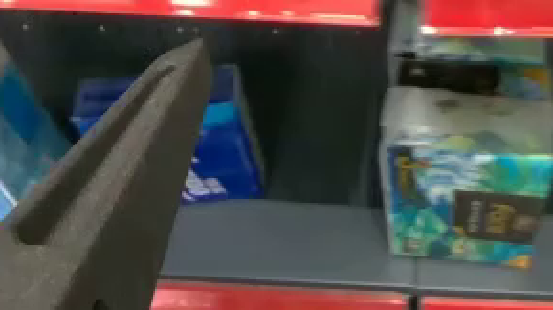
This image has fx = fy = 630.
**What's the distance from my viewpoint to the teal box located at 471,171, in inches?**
The depth is 18.8in.

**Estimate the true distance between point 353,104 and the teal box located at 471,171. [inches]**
~11.2in

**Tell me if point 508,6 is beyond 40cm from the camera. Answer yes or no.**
No

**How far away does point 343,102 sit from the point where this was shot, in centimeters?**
It's about 75.1cm away.

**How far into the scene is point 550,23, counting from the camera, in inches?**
Roughly 10.9in.

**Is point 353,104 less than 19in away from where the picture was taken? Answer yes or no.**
No

